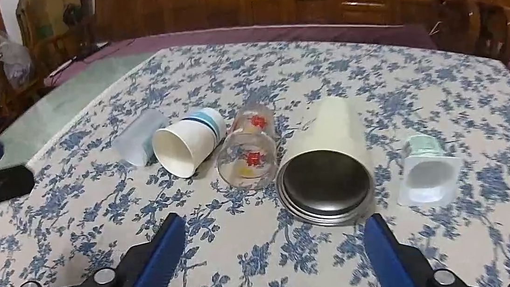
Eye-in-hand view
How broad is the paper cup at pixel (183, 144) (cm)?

6 centimeters.

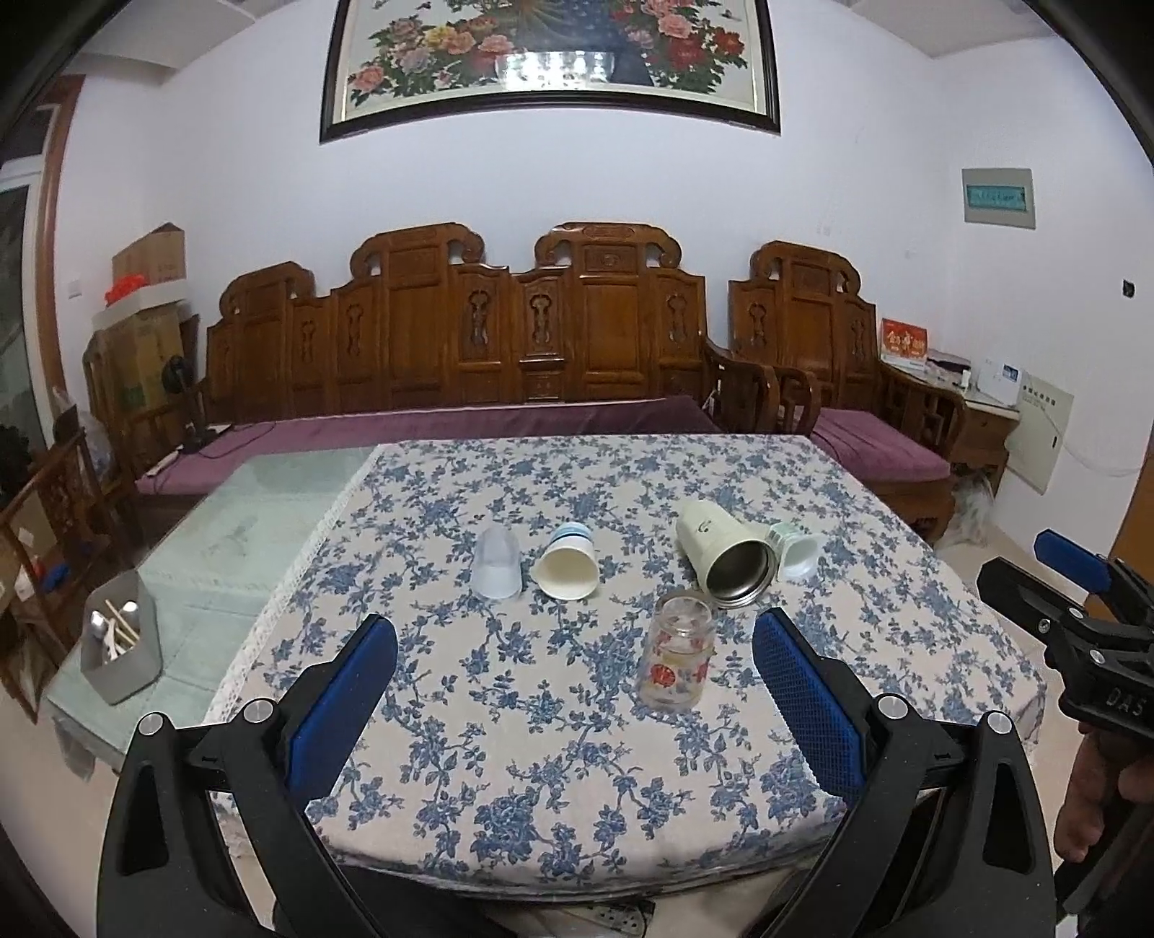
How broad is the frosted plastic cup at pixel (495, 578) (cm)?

5 centimeters.

